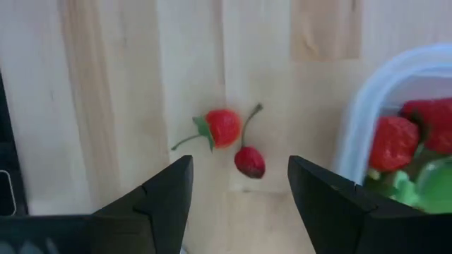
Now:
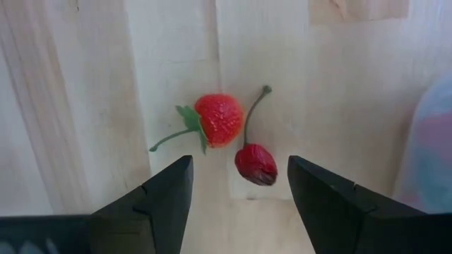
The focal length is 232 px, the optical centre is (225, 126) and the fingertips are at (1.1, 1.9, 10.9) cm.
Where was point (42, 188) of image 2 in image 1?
[84, 180]
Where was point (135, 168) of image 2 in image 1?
[159, 164]
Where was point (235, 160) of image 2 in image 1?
[234, 159]
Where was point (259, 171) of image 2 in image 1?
[252, 168]
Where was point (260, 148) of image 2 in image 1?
[253, 150]
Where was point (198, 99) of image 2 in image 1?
[208, 112]
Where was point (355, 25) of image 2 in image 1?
[324, 63]
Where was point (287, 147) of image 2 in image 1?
[274, 150]
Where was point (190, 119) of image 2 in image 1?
[202, 127]
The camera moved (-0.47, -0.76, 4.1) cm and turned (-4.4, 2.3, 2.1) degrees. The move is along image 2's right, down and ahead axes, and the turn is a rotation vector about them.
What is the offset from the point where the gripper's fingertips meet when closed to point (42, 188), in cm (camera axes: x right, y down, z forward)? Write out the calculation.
In image 1: (84, 180)
Lens distortion: small
Corrected for the turn = (84, 180) rotated by (4.4, -2.3, -2.1) degrees = (75, 168)
Shift in x = 75 - 42 = 33 px
Pixels from centre = 75 - 225 = -150 px
Depth = (focal length * move right - pixels from centre * move ahead) / shift = (232 * (-0.47) - (-150) * 4.1) / 33 = (-109.04 - (-615)) / 33 = 505.96 / 33 = 15.3 cm
Right of the camera: about -12.3 cm
Down from the camera: about 4.2 cm
From the fingertips = (right, down, depth) - fingertips = (-12.3, 4.2, 15.3) - (1.1, 1.9, 10.9) = (-13.4, 2.3, 4.4) cm
Between the fingers? no
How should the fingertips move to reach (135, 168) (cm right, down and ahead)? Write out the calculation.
In image 1: (159, 164)
Lens distortion: small
Corrected for the turn = (159, 164) rotated by (4.4, -2.3, -2.1) degrees = (151, 149)
Shift in y = 149 - 168 = -19 px
Pixels from centre = 149 - 126 = 23 px
Depth = (focal length * move down - pixels from centre * move ahead) / shift = (232 * (-0.76) - 23 * 4.1) / (-19) = (-176.32 - 94.3) / (-19) = -270.62 / (-19) = 14.2 cm
Right of the camera = (x - centre x) * depth / focal length = (135 - 225) * 14.2 / 232 = -5.5 cm
Down from the camera = (y - centre y) * depth / focal length = (168 - 126) * 14.2 / 232 = 2.6 cm
From the fingertips = (right, down, depth) - fingertips = (-5.5, 2.6, 14.2) - (1.1, 1.9, 10.9) = (-6.6, 0.7, 3.3) cm
Between the fingers? no
